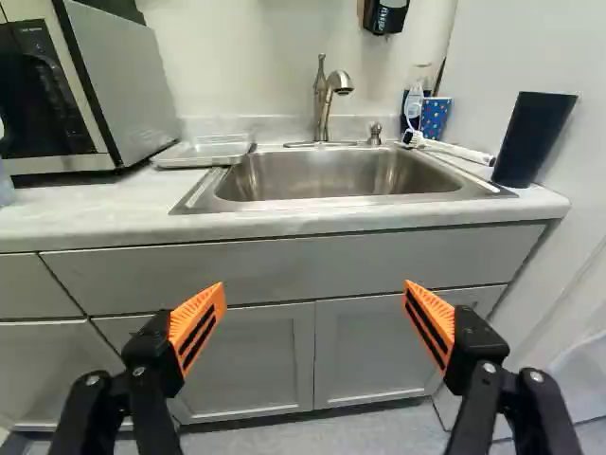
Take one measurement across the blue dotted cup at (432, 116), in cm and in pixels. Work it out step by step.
Physical size ≈ 7.6 cm
Opposite edges: (421, 115), (446, 119)
Size in pixels = √((446 - 421)² + (119 - 115)²) = 25 px
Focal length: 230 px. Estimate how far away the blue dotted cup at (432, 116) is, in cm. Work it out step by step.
Depth = focal length × physical size / size in pixels = 230 × 7.6 / 25 = 69.9 cm
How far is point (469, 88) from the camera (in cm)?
64.0
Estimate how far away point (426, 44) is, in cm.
75.0
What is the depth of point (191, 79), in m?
0.735
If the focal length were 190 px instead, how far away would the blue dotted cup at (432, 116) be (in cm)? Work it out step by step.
Depth = focal length × physical size / size in pixels = 190 × 7.6 / 25 = 57.8 cm
